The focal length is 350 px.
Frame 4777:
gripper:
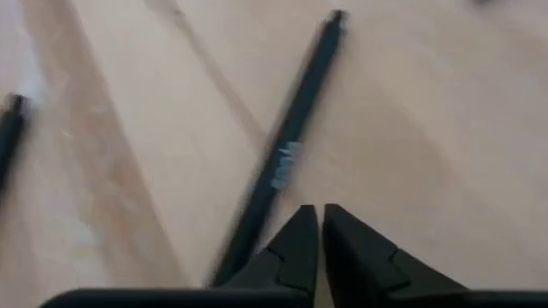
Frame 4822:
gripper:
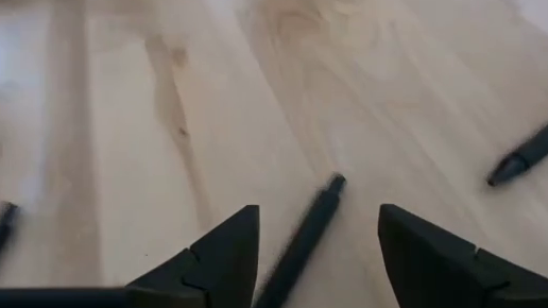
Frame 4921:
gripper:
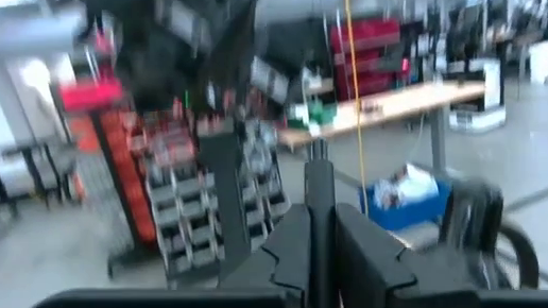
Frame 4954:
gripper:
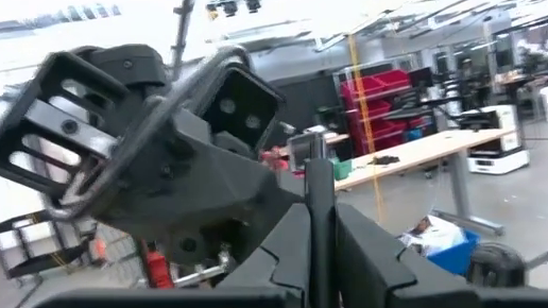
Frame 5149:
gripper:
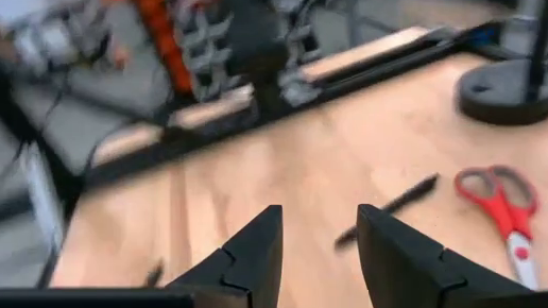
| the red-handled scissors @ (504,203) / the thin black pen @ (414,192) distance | 0.086 m |
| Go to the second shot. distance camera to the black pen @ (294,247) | 0.126 m |
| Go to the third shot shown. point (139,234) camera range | 2.403 m |
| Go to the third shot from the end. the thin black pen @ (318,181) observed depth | 0.108 m |
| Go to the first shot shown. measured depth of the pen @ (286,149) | 0.117 m |
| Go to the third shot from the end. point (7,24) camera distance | 4.081 m |
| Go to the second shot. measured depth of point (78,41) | 0.222 m |
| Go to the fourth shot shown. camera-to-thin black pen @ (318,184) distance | 0.104 m |
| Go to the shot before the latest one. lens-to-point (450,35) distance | 5.041 m |
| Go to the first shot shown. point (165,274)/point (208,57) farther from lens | Point (208,57) |
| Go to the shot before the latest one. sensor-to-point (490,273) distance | 0.337 m |
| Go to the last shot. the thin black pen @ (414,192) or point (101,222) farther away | Point (101,222) |
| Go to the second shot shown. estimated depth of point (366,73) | 0.172 m |
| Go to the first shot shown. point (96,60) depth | 0.153 m |
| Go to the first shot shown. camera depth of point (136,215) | 0.117 m |
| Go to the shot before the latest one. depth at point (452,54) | 4.913 m |
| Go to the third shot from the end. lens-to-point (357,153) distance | 3.831 m |
